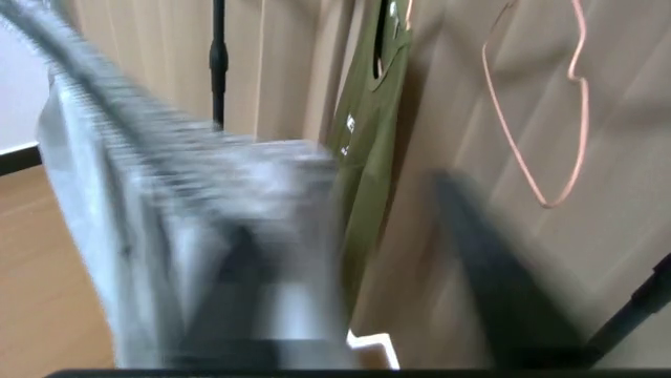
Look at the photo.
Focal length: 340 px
Is the gap between the camera and point (38,280) smaller than 490 mm? Reply YES or NO.
Answer: NO
Point (397,222) and point (47,289): which is further from the camera? Answer in a sentence.
Answer: Point (47,289) is deeper.
Judging from the image, how far is point (262,20) from point (47,289)? Tell me briefly.
Answer: Just about 1024 mm.
